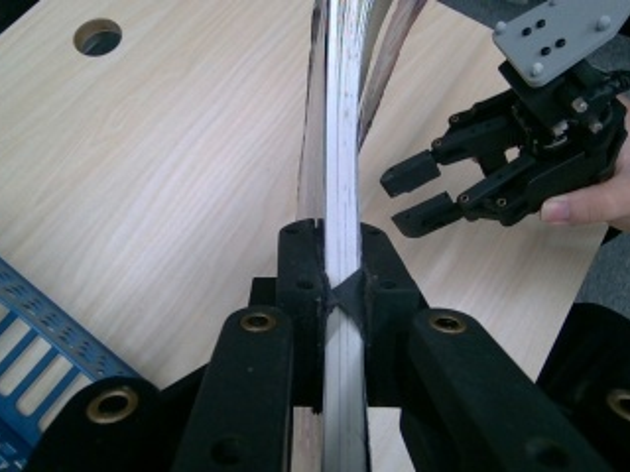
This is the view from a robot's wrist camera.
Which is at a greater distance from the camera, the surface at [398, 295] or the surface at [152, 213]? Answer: The surface at [152, 213] sits farther back.
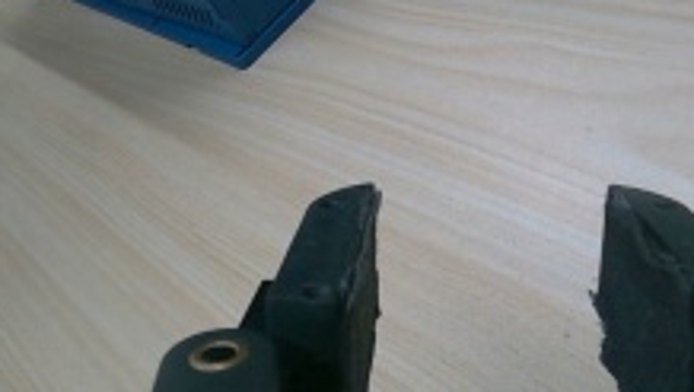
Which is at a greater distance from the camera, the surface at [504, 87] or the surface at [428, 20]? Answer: The surface at [428, 20] sits farther back.
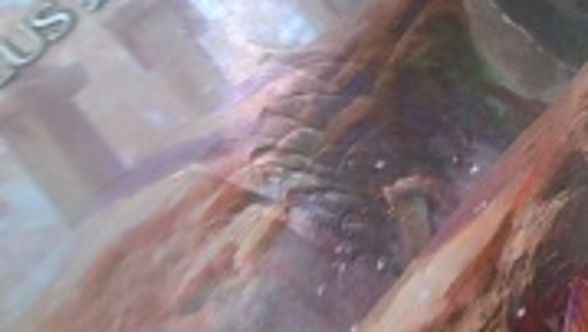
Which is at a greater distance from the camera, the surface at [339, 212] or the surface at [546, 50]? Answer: The surface at [546, 50] sits farther back.
